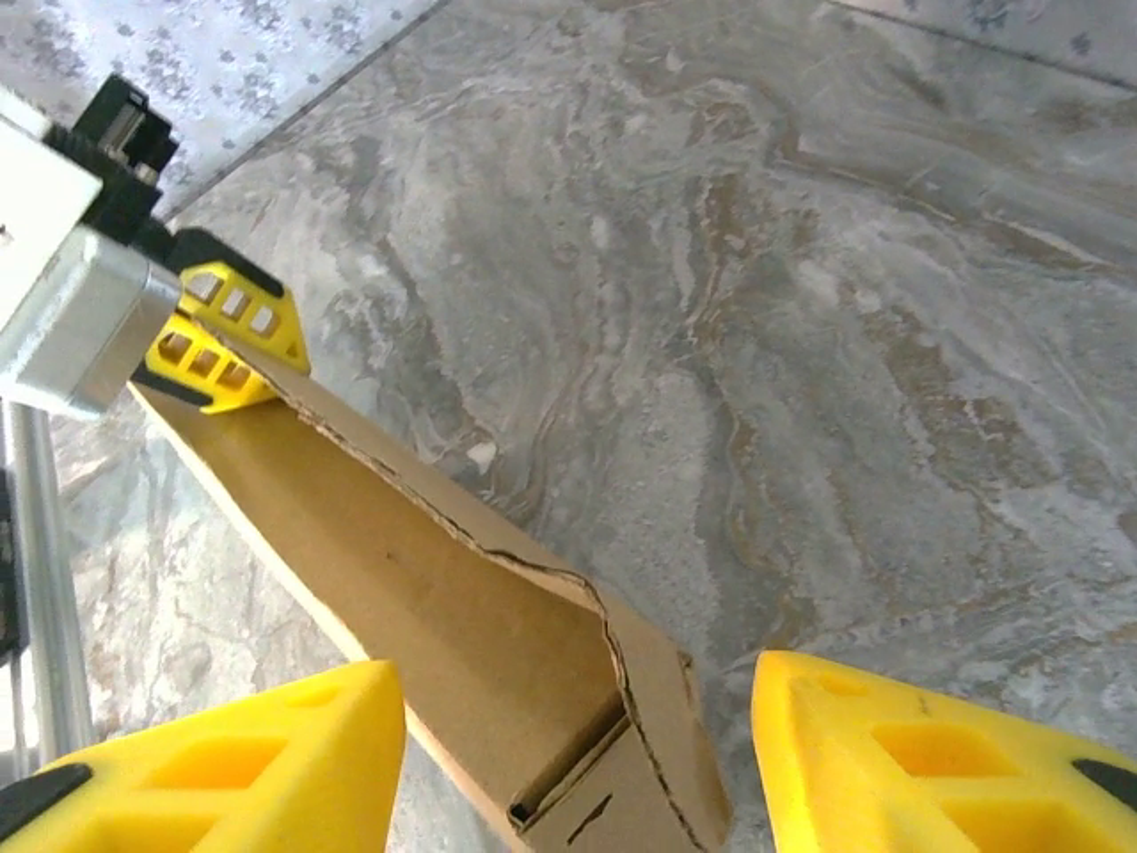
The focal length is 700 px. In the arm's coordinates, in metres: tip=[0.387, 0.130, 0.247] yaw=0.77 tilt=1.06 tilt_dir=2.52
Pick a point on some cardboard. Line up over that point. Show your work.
Cardboard: at (551, 701)
Spot straight below the gripper: (665, 750)
Error right in the picture ~ -0.025 m
Error up in the picture ~ 0.012 m
Picture right, in the arm's axes = (cos(yaw), sin(yaw)) = (cos(0.77), sin(0.77)) = (0.718, 0.696)
Picture up, in the arm's axes = (-sin(yaw), cos(yaw)) = (-0.696, 0.718)
Move = error right * picture right + error up * picture up = -0.025 * (0.718, 0.696) + 0.012 * (-0.696, 0.718) = (-0.026, -0.009) m
New position = tip + move = (0.387, 0.130) + (-0.026, -0.009) = (0.361, 0.121) m
Distance to move = sqrt((-0.026)**2 + (-0.009)**2) = 0.028 m
Lined up to begin with (within 0.02 m)? 0.028 >= 0.02, so no
